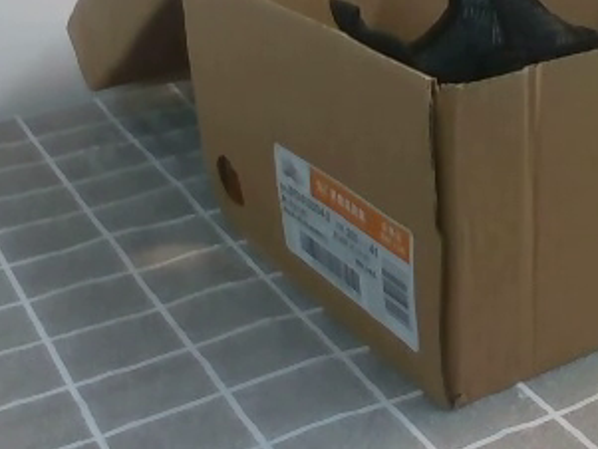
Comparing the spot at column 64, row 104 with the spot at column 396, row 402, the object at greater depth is the spot at column 64, row 104.
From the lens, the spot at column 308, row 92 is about 18.3in away.
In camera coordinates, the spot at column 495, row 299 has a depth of 16.9in.
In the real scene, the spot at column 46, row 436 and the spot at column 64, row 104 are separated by 13.9in, point to point.
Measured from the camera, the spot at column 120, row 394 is 18.5in away.
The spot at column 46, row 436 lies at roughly 17.8in from the camera.
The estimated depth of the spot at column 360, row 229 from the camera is 17.9in.
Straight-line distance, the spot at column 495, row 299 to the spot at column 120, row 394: 5.9in.
